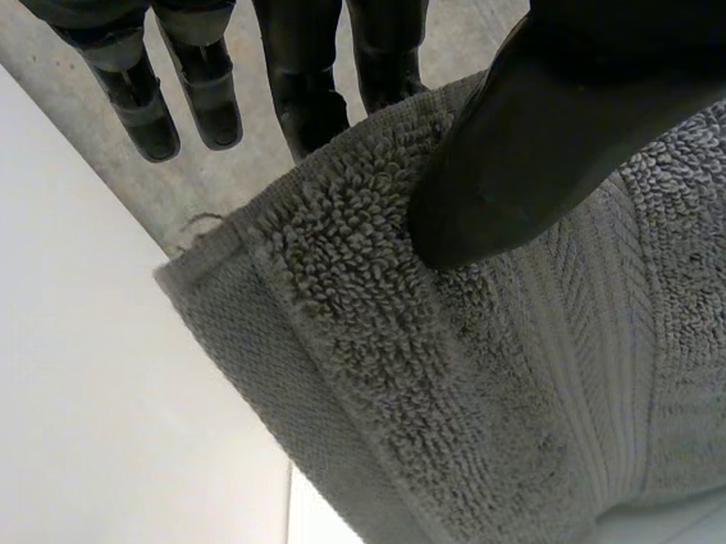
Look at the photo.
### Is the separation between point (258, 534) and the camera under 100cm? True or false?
True.

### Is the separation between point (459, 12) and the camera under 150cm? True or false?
True.

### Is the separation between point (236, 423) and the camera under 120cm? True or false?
True.

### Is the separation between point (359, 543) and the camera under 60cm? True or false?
True.

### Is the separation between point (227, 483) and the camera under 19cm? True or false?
False.

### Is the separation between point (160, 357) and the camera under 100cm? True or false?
True.

